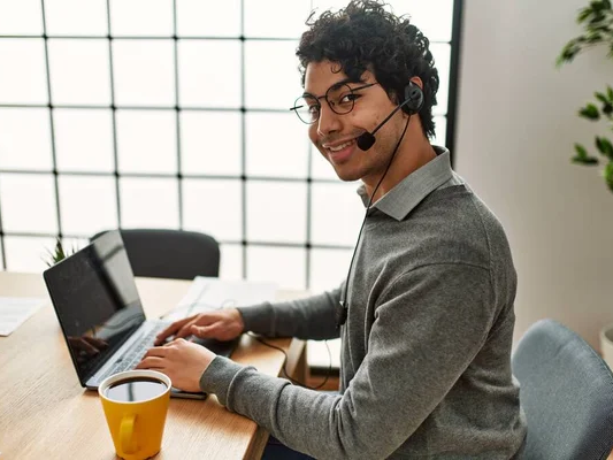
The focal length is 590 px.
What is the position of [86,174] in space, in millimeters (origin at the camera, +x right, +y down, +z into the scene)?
(-1050, -267, 2868)

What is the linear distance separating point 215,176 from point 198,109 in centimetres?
31

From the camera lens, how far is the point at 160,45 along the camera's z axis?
8.75 ft

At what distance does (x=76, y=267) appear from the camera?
125 cm

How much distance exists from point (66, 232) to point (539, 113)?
2.27m

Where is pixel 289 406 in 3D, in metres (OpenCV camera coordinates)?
(-0.03, 0.31, 1.03)

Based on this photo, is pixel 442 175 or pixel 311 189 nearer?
pixel 442 175

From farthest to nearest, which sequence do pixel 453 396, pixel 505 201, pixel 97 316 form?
pixel 505 201, pixel 97 316, pixel 453 396

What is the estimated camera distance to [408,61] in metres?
1.18

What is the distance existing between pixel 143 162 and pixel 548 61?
1831 mm

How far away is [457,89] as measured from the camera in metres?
2.43

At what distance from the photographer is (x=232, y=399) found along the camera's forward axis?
3.52 ft

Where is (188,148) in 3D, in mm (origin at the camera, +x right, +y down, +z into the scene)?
(-553, -379, 2788)

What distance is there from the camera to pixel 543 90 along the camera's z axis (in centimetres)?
236

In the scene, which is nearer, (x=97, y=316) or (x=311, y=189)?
(x=97, y=316)

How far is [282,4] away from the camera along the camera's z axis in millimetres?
2550

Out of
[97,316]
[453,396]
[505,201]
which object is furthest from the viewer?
[505,201]

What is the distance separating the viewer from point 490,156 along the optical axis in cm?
245

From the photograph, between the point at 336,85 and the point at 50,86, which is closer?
the point at 336,85

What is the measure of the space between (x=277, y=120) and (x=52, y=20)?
1106mm

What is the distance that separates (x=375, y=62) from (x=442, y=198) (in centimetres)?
30

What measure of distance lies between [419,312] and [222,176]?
6.47ft

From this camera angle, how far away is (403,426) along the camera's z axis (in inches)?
36.8
